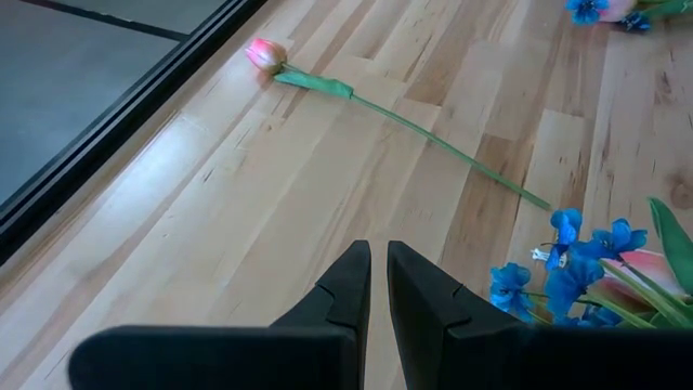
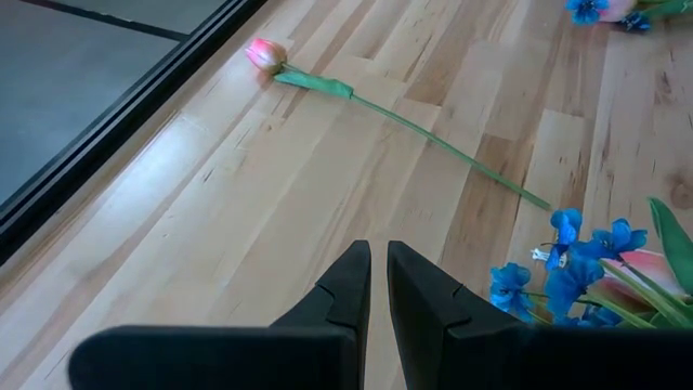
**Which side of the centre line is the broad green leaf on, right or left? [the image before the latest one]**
right

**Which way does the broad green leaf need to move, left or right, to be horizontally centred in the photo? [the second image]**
left

